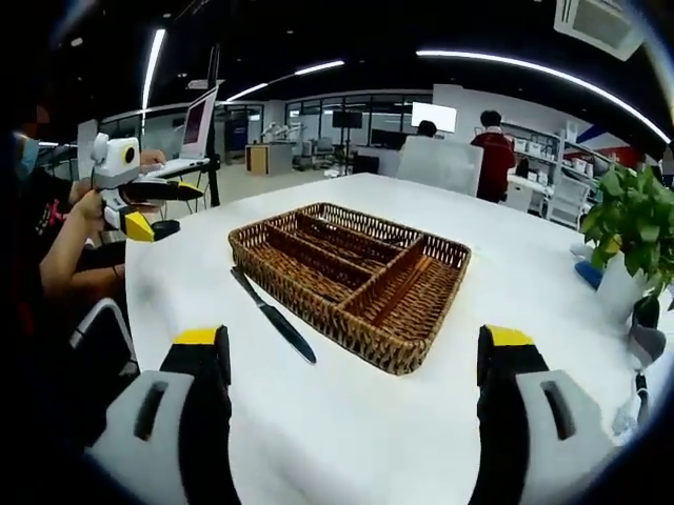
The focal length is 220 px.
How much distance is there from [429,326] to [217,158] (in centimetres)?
88.4

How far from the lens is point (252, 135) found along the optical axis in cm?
540.9

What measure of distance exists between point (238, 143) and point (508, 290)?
660.3 cm

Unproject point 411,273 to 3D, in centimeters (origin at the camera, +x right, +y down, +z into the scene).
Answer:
(10.0, 5.9, 34.3)

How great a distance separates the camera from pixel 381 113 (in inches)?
190.07

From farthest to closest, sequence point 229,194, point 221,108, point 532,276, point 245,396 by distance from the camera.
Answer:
1. point 221,108
2. point 229,194
3. point 532,276
4. point 245,396

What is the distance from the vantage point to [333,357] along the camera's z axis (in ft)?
0.696

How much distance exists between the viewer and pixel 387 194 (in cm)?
83.8

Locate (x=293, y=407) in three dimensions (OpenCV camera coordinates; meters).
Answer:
(-0.050, 0.155, 0.153)

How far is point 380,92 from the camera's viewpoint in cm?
466.9

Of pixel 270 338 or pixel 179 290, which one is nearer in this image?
pixel 270 338

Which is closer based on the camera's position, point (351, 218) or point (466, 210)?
point (351, 218)

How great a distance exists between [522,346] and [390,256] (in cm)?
28.9

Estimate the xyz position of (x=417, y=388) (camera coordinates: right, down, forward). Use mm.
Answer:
(68, 151, 174)

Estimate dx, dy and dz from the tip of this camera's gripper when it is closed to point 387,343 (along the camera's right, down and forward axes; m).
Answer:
(0.024, 0.042, 0.055)

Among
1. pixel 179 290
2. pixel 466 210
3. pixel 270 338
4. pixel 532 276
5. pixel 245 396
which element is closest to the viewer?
pixel 245 396

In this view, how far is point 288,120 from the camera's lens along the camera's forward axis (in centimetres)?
557.5

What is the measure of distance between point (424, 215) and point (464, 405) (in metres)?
0.556

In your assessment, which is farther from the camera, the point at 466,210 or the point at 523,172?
the point at 523,172

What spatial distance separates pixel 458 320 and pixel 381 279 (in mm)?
123

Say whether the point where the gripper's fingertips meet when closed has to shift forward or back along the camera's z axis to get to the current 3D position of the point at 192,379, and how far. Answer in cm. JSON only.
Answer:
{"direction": "back", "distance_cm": 7.4}

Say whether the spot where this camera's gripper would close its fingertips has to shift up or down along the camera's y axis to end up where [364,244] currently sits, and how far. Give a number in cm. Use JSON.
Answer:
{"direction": "up", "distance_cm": 4.1}

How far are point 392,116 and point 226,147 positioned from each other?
4427 mm

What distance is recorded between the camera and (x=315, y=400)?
6.40 inches

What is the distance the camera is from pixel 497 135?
162.2 cm

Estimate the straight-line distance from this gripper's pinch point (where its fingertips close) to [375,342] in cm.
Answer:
7.9

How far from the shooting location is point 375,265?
367 mm
